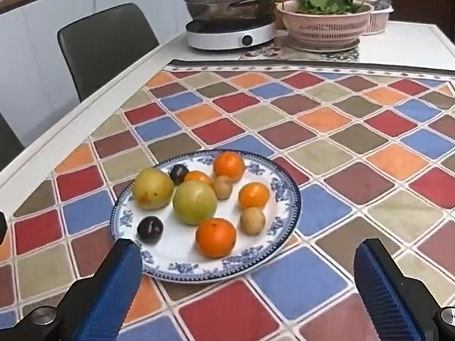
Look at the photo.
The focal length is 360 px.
After a top-bottom mirror of this image, would the yellow pear sit in the left or right half? -> left
If this photo were printed and then turned round through a full circle, which side would the yellow pear be on, right or left? -> left
